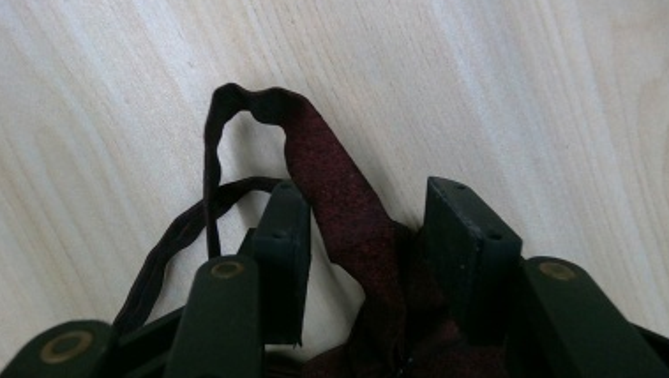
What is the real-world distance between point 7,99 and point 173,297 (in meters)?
0.080

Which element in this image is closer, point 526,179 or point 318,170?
point 318,170

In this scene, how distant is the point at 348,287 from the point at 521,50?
96mm

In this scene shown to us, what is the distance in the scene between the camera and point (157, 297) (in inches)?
4.83

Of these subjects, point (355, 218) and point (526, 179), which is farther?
point (526, 179)

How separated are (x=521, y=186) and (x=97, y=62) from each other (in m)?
0.142

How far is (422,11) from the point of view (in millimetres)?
119

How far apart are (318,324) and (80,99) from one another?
106 mm

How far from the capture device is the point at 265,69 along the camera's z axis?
0.394 feet

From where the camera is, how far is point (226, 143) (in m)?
0.123

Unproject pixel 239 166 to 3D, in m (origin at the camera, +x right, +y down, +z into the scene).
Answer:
(-0.030, -0.007, 0.121)

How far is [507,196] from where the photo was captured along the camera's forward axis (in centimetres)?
12.9

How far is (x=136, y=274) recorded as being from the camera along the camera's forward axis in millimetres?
127

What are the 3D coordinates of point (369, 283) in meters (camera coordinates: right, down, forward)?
(0.010, 0.025, 0.104)

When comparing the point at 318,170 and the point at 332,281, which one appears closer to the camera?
the point at 318,170

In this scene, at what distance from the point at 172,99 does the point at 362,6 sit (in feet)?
0.218

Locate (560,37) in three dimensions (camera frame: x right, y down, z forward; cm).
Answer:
(7.3, -4.9, 12.2)

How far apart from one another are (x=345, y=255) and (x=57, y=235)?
3.78 inches

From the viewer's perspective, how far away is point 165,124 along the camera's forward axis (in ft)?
0.397

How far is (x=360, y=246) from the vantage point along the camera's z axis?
0.099m

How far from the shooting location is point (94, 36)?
0.382 ft
